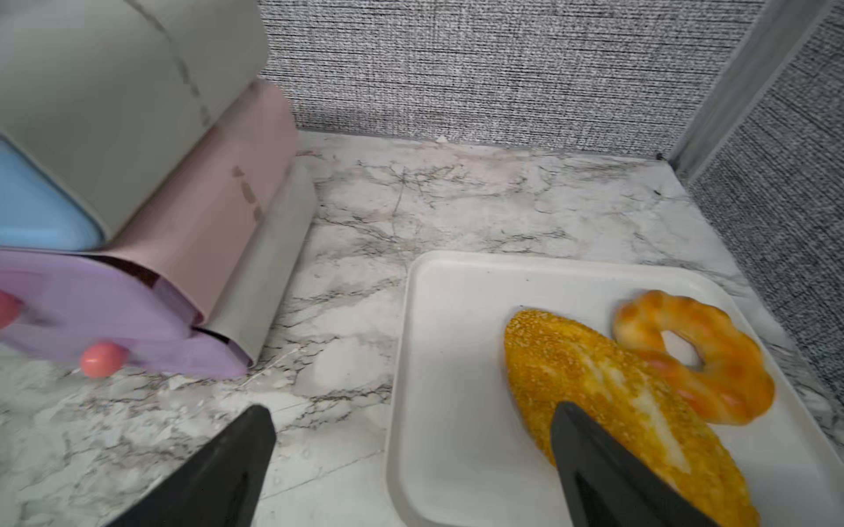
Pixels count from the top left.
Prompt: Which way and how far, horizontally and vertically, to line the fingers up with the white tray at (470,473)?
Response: 41 mm to the right, 130 mm down

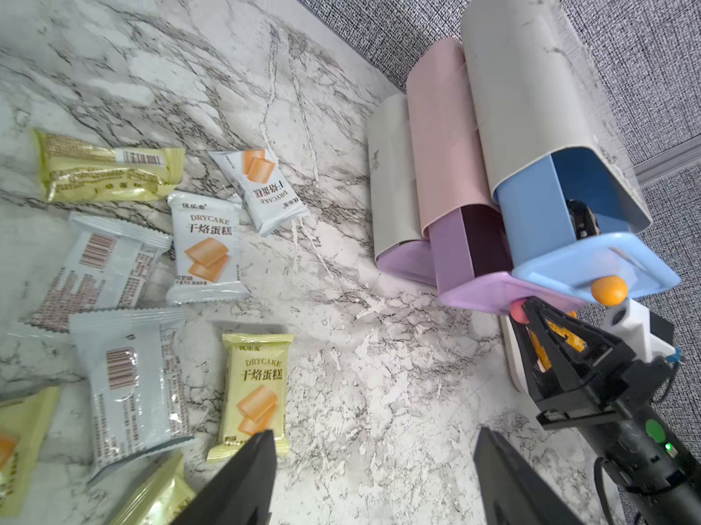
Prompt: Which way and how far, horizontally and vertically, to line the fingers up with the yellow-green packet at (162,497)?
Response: 114 mm to the left, 87 mm down

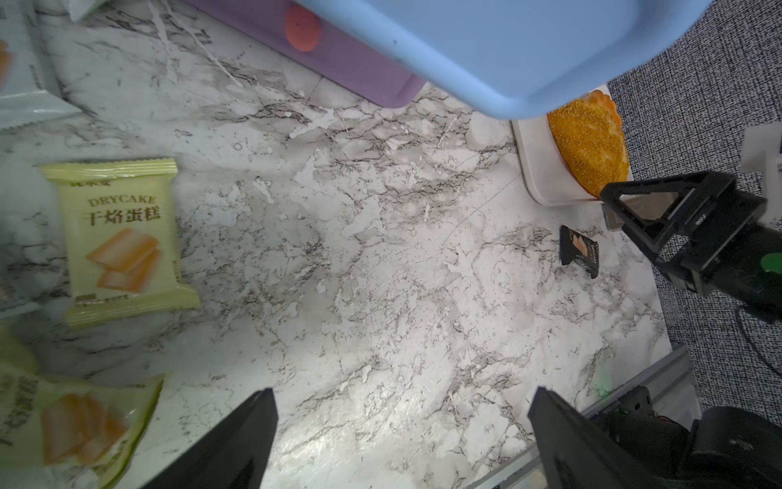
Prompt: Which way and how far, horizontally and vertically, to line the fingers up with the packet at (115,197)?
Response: 153 mm to the left, 45 mm up

